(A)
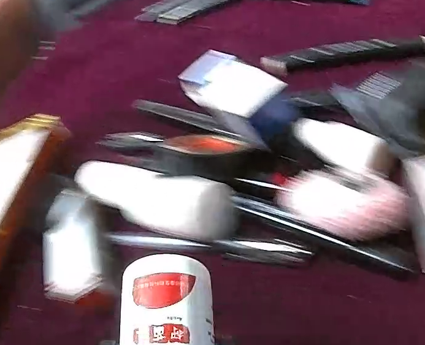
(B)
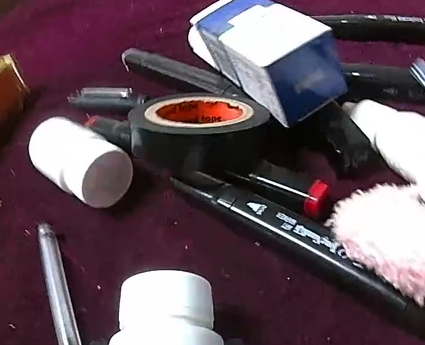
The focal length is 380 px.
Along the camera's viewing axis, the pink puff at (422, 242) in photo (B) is 3.4 in out.
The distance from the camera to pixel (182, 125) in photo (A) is 12.2 in.
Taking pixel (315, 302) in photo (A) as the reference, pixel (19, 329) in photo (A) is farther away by 2.6 in.
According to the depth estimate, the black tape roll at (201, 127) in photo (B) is 5.9 in from the camera.
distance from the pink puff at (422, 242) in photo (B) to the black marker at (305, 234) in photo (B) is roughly 1.7 in
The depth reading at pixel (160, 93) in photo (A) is 14.7 in.
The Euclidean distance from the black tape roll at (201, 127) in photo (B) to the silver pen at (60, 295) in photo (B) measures 3.6 in.
